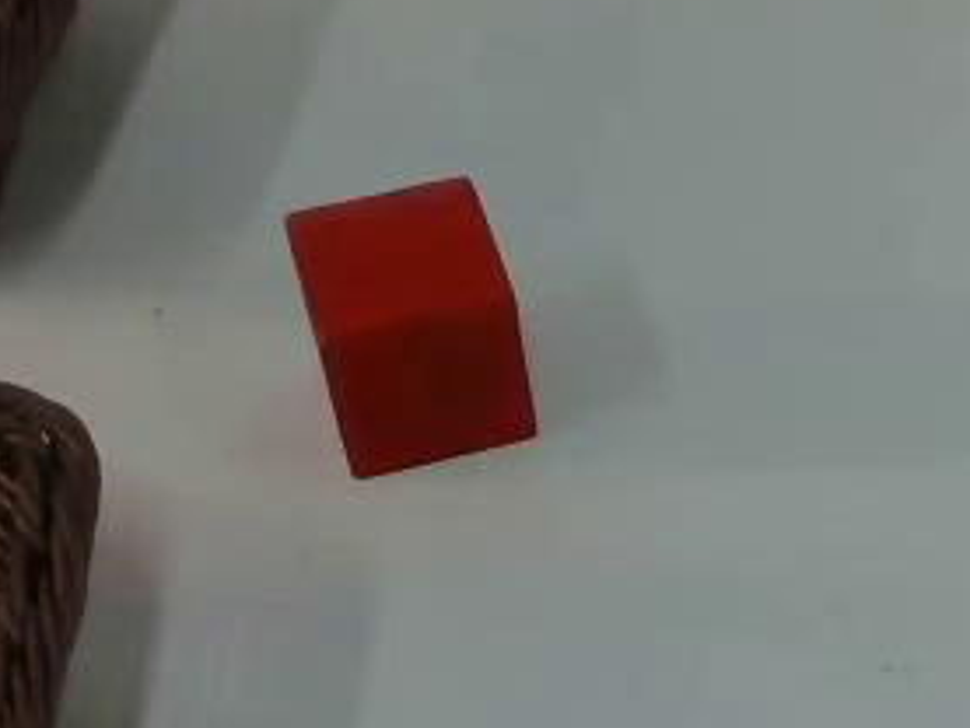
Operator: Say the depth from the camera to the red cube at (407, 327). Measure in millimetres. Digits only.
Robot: 511
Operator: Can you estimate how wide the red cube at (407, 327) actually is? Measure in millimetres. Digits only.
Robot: 48
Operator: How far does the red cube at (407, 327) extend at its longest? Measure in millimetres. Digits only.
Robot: 68
